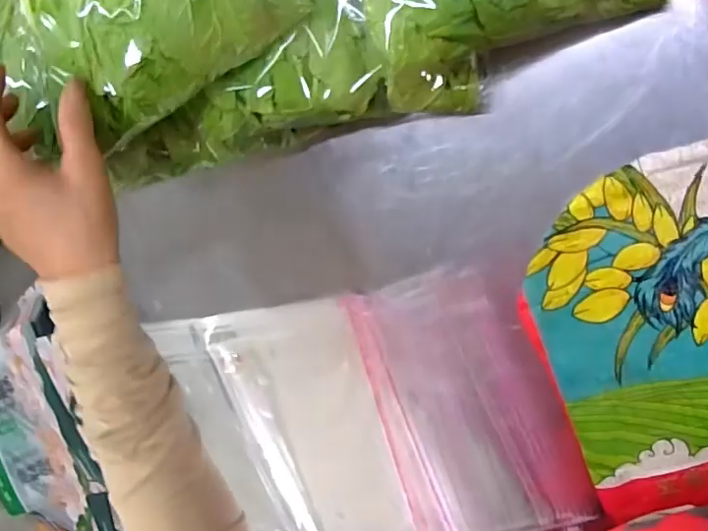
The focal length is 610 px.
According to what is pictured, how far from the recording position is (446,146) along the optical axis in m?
0.43

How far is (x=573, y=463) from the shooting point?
0.44 metres

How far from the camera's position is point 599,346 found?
41.3 centimetres

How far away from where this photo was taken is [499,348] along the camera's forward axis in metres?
0.44

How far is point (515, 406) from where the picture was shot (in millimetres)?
452

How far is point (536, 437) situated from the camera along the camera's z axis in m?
0.45

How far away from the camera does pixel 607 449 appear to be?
0.42 m

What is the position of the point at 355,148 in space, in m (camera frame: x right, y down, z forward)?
(0.000, -0.088, 0.457)

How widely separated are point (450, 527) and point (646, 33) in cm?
43.3

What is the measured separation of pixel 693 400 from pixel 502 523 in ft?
0.65

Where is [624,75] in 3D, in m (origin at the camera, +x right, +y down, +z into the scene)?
(0.178, -0.128, 0.361)

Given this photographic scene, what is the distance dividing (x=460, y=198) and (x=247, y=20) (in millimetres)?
198

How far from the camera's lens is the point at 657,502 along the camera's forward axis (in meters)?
0.42

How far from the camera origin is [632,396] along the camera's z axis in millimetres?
412

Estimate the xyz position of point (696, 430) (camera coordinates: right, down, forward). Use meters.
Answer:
(0.253, 0.132, 0.396)
